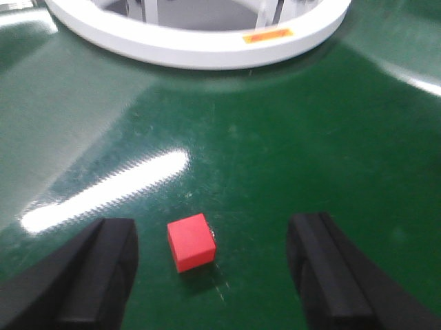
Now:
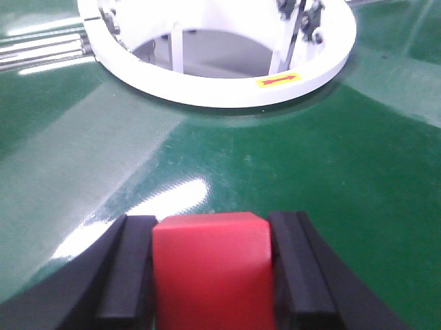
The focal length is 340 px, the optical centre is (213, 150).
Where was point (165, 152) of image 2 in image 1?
[130, 121]
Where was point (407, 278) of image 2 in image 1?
[425, 271]
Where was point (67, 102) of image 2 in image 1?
[9, 59]
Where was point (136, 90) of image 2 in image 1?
[96, 47]
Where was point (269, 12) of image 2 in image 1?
out of view
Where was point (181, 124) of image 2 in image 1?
[151, 87]
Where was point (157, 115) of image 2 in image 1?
[122, 77]
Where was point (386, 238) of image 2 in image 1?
[398, 223]
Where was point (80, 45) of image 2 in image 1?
out of view
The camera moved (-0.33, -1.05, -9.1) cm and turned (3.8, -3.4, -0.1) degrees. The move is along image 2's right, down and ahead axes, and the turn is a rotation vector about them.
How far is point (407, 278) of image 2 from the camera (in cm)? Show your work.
In image 1: (425, 271)
Lens distortion: small
Corrected for the turn = (425, 271) rotated by (-3.8, 3.4, 0.1) degrees = (460, 303)
Disparity in x = 460 - 407 = 53 px
Pixels from centre = 460 - 213 = 247 px
Depth = (focal length * move right - pixels from centre * move ahead) / disparity = (340 * (-0.33) - 247 * (-9.1)) / 53 = (-112.2 - (-2247.7)) / 53 = 2135.5 / 53 = 40.3 cm
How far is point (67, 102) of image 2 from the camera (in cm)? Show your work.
In image 1: (9, 59)
Lens distortion: small
Corrected for the turn = (9, 59) rotated by (-3.8, 3.4, 0.1) degrees = (38, 85)
Disparity in x = 38 - 67 = -29 px
Pixels from centre = 38 - 213 = -175 px
Depth = (focal length * move right - pixels from centre * move ahead) / disparity = (340 * (-0.33) - (-175) * (-9.1)) / (-29) = (-112.2 - 1592.5) / (-29) = -1704.7 / (-29) = 58.8 cm
